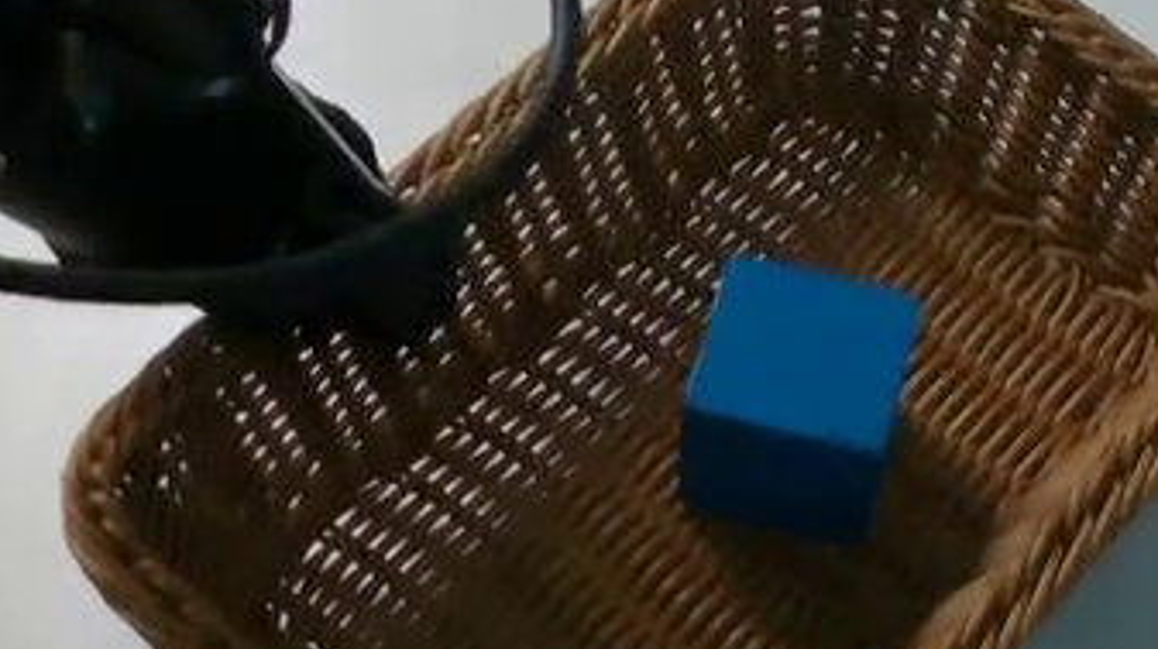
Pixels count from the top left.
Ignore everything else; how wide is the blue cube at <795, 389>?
approx. 2.1 inches
